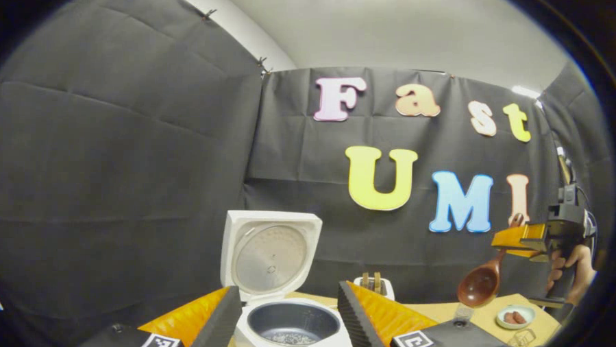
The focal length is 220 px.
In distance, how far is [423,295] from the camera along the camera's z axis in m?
0.848

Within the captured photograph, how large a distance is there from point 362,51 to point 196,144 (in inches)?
105.38

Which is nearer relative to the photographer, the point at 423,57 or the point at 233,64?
the point at 233,64

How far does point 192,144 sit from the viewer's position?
88.3cm

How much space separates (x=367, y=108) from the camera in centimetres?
122.6

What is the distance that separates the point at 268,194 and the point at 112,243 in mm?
863

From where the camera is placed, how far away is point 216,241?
3.205 feet

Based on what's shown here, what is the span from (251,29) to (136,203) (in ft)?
9.255

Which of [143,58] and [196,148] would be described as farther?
[196,148]

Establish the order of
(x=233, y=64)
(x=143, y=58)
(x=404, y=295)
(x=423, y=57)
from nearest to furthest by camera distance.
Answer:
(x=143, y=58) → (x=404, y=295) → (x=233, y=64) → (x=423, y=57)

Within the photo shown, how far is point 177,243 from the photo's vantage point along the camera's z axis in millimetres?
764

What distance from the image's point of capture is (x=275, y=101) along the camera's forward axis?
4.686ft

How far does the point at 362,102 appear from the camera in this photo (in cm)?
124.9

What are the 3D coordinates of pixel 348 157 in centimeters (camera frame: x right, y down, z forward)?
(21.8, -10.0, 116.2)

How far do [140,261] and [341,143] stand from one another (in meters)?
1.160

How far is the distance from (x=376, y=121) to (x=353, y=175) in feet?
1.268

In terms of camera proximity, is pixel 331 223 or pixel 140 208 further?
pixel 331 223

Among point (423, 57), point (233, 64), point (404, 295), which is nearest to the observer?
point (404, 295)

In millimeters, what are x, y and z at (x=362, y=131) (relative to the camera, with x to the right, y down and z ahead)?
(307, -271, 1190)

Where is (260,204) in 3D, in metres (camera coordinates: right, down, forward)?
(-0.267, 0.195, 1.207)

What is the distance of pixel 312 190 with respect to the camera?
1156 mm

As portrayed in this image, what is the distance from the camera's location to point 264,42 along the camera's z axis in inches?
98.33

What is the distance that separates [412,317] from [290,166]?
116.7 cm
